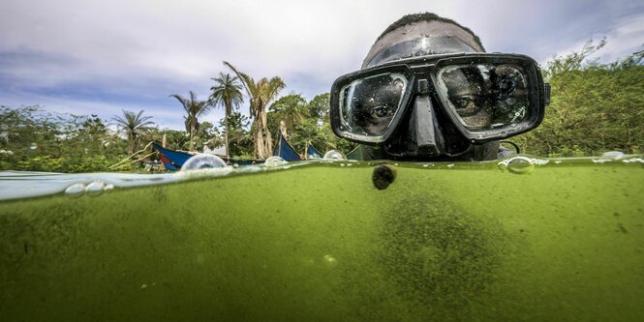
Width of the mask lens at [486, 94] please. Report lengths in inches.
3.0 inches
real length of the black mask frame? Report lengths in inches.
6.5 inches
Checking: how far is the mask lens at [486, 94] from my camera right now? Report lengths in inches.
9.7 inches
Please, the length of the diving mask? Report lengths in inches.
6.9 inches
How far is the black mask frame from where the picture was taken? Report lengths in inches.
8.8 inches
